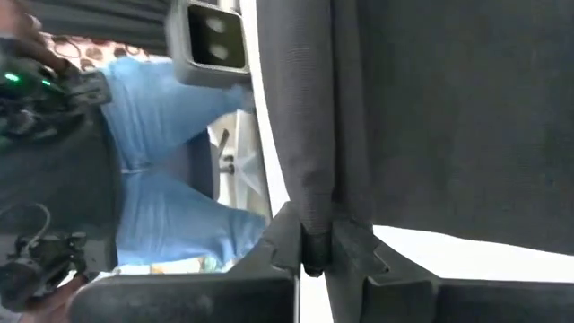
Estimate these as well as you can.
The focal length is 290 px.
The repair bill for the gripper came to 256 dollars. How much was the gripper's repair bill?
256 dollars

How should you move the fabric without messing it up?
Grip it firmly by an edge and lift slowly so it doesn't slip or bunch up further.

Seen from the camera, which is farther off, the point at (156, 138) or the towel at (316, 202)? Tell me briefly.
Looks like the point at (156, 138).

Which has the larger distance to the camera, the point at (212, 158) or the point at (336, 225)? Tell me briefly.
The point at (212, 158).

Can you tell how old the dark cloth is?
No, I can't tell its age from this photo.

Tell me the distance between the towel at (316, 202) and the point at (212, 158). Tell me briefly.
39 in

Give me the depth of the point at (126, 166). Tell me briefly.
Approximately 29 in.

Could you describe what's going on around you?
A dark cloth lies on a white surface, with part of it bunched up between the black gripper's jaws. Off to the left, someone wearing blue jeans is beside the surface, with dark equipment near their hands.

